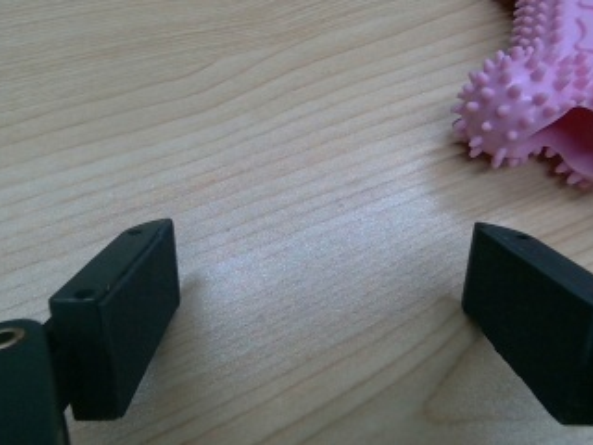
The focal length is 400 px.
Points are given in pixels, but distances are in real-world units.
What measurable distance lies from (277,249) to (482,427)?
65mm

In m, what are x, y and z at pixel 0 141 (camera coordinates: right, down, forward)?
(-0.096, -0.026, 0.126)

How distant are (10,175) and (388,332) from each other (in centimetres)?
12.1

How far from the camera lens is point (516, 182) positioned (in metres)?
0.125

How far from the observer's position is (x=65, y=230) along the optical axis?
11.3cm

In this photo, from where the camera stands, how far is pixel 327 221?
4.61 inches

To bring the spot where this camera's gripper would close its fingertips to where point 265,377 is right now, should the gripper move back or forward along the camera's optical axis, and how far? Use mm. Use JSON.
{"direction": "back", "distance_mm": 17}

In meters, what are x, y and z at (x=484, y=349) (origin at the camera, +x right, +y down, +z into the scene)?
(0.047, 0.032, 0.101)

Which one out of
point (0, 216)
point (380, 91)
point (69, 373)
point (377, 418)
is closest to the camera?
point (69, 373)

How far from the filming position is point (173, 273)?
0.087 m

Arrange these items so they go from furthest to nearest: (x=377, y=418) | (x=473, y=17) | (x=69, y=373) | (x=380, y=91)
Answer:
(x=473, y=17)
(x=380, y=91)
(x=377, y=418)
(x=69, y=373)

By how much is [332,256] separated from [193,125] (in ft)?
0.210

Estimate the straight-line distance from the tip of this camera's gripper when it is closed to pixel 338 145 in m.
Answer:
0.037

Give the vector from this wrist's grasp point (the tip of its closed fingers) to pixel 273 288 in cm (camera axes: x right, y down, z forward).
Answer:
(-1.2, 1.0, -0.7)

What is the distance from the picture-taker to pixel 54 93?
0.137 meters

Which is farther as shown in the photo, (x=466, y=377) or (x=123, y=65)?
(x=123, y=65)

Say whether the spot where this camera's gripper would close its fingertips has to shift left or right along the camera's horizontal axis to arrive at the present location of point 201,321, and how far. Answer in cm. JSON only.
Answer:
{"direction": "left", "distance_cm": 3.0}

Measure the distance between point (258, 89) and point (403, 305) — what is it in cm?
8.7

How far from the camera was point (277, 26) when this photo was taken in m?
0.158

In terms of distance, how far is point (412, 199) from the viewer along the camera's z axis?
0.122 metres

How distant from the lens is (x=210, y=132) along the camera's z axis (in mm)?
131

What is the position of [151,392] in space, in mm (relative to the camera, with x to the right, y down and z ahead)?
(-35, 40, 94)

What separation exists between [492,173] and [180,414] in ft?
0.367

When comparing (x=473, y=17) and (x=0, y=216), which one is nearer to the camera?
(x=0, y=216)

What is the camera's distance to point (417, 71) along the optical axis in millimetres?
148

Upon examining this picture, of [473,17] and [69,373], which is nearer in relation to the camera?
[69,373]

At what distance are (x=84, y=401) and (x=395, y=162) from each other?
0.104 metres
